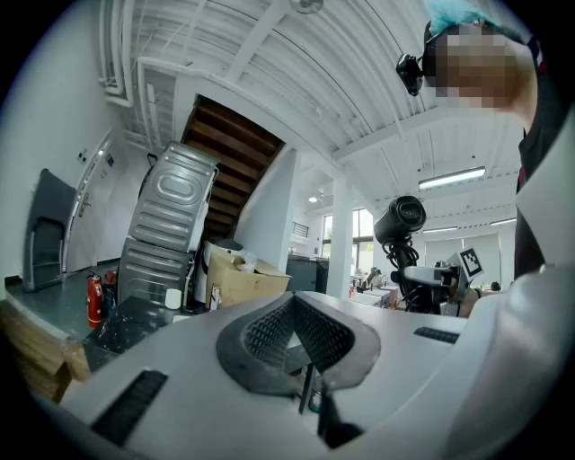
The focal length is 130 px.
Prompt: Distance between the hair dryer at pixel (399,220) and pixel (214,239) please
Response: 1.90 m

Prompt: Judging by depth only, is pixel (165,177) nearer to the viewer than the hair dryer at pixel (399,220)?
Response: No

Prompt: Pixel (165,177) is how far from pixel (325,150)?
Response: 1.89 m

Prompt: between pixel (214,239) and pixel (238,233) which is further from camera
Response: Pixel (238,233)

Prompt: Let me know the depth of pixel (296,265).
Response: 1.60 m

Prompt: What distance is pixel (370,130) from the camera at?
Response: 1.41 m

